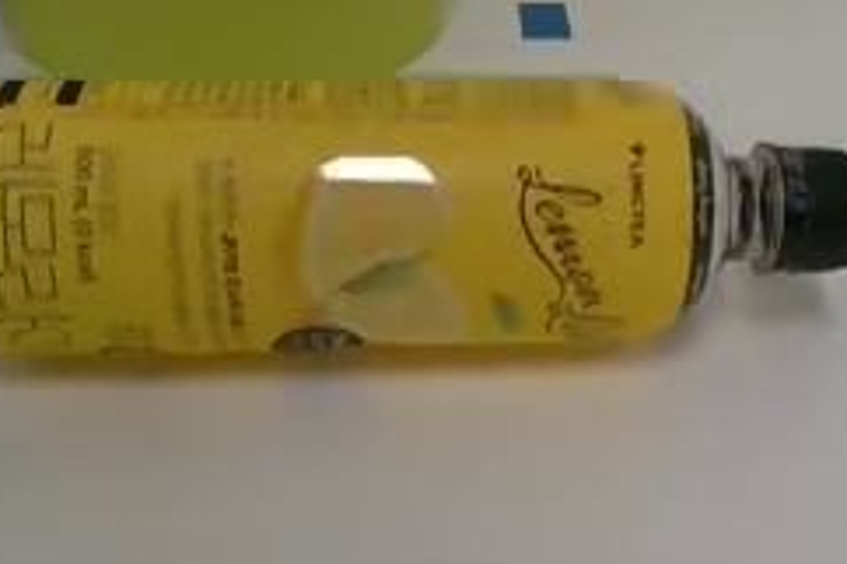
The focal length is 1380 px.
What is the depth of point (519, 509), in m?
0.290
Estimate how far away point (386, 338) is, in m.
0.312
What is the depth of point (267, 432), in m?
0.309
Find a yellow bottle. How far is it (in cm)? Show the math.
Pixel: (43, 215)
Edge pixels: (403, 82), (405, 345)
Size in the image = √((405 - 403)² + (345 - 82)²) = 263 px
Physical size ≈ 5.9 cm
Distance from the camera = focal length × physical size / size in the image = 1380 × 5.9 / 263 = 31.0 cm
